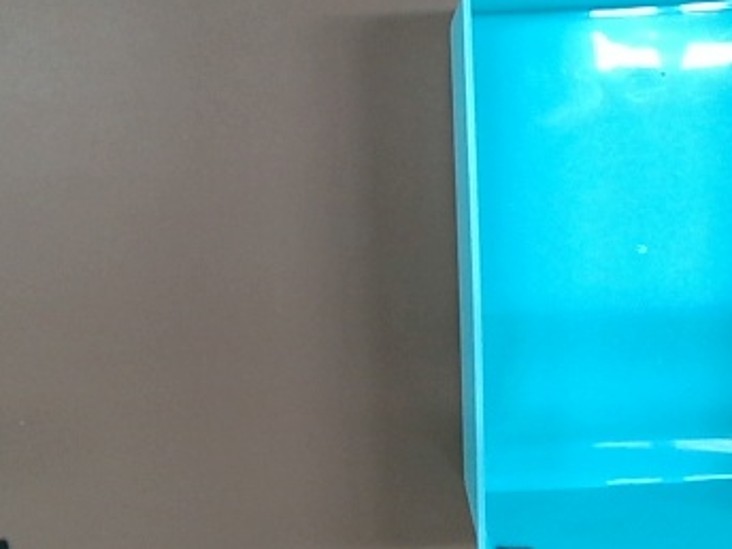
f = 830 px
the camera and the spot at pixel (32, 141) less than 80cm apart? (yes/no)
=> yes
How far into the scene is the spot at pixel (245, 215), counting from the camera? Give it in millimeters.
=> approx. 497mm
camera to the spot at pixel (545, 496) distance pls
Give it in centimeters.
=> approx. 52.2cm
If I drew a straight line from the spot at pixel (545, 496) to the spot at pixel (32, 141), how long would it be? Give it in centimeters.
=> approx. 38.4cm
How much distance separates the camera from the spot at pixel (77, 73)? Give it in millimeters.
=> approx. 479mm
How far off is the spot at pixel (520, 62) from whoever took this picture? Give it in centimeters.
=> approx. 49.4cm
